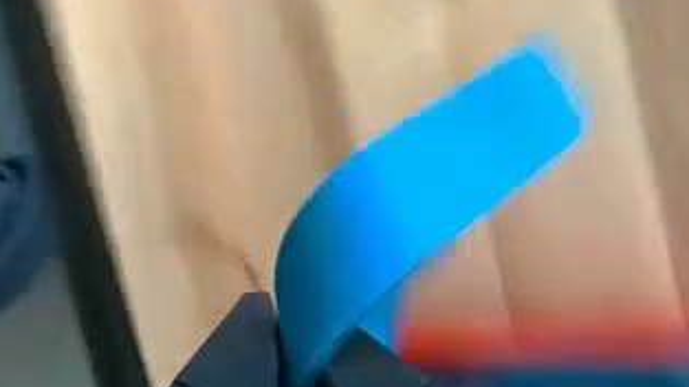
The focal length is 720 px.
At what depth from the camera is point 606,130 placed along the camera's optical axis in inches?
9.41

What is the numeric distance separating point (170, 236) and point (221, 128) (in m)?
0.043

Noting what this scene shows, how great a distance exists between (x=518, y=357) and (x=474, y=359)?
0.046 ft

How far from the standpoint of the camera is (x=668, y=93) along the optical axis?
237mm

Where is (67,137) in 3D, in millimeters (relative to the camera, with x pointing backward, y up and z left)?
(-249, 21, 102)

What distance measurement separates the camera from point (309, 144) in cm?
24.4

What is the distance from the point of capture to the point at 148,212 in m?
0.250

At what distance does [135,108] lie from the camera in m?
0.246

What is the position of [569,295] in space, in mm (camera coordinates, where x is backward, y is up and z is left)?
(-245, -33, -71)

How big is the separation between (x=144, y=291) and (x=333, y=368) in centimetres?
18.8

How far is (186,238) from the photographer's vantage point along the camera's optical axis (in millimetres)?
250

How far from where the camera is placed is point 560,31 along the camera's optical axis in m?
0.237

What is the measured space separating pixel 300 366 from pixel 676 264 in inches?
7.53

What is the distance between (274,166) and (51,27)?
3.76 inches

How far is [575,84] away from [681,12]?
36 mm

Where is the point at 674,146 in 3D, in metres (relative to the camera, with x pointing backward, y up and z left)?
(-0.239, 0.015, -0.100)

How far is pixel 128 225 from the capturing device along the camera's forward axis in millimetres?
251

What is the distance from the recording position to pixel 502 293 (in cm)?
24.6
